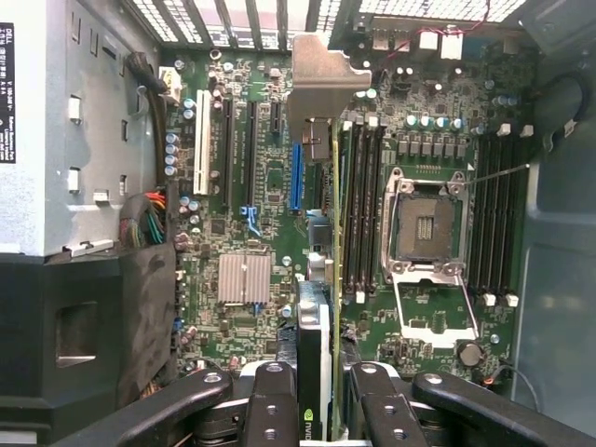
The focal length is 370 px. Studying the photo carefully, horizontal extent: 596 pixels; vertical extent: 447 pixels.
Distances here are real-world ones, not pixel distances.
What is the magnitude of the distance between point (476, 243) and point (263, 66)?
0.800ft

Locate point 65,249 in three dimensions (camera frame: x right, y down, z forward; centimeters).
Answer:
(-12.2, 1.1, 19.2)

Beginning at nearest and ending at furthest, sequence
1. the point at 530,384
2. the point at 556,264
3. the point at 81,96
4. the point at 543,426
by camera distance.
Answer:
1. the point at 543,426
2. the point at 81,96
3. the point at 556,264
4. the point at 530,384

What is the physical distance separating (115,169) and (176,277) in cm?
11.0

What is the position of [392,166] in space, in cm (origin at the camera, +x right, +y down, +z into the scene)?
(8.4, -5.4, 32.2)

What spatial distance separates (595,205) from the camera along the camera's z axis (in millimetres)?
257

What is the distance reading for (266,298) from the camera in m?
0.323

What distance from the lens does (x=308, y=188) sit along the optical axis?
0.320m

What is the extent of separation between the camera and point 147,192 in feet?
0.978

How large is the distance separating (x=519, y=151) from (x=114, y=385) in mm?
358

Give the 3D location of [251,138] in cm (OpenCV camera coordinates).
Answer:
(-3.9, -7.7, 31.6)

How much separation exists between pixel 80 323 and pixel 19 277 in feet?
0.124

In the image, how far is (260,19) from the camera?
0.257 metres

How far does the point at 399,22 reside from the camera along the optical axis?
28.6 centimetres

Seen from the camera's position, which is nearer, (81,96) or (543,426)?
(543,426)

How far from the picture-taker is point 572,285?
27.2cm

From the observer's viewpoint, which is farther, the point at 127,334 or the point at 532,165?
the point at 532,165

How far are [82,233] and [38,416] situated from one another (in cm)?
9.7

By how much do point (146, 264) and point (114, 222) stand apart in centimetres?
3.7

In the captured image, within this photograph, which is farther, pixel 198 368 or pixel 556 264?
pixel 198 368

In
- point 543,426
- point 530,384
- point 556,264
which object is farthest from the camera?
point 530,384

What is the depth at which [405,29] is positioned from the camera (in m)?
0.295

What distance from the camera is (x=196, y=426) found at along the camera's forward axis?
9.2cm
